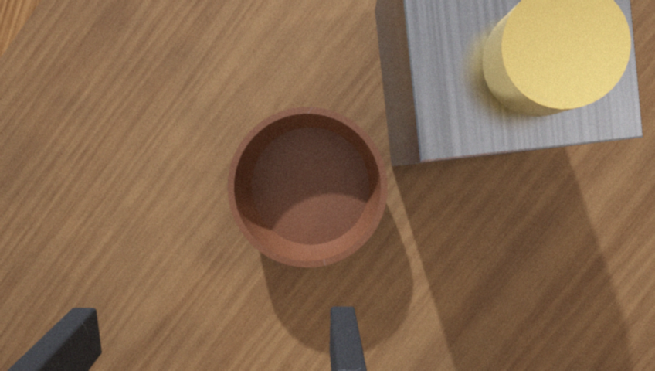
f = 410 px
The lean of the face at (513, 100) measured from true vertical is 0°.
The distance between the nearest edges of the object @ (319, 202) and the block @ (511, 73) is 0.5 cm.
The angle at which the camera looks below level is 87°.
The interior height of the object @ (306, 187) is 1.6 cm.
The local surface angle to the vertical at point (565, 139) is 89°.
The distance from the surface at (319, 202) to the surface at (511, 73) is 9.9 cm.
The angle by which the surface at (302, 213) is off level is 0°.
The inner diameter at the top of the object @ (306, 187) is 5.8 cm.
